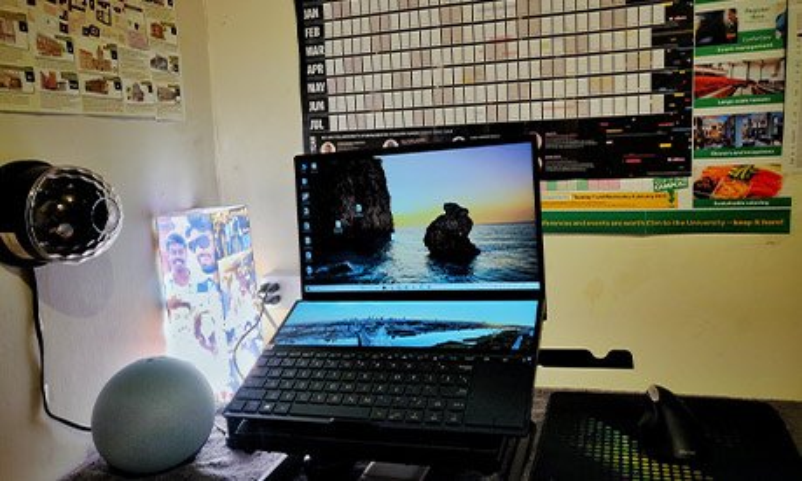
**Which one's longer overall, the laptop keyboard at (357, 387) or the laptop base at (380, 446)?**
laptop base

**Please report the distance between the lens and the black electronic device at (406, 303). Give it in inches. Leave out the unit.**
45.1

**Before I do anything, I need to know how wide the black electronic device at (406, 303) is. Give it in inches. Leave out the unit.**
12.2

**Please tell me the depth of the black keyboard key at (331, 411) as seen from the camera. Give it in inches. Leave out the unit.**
39.3

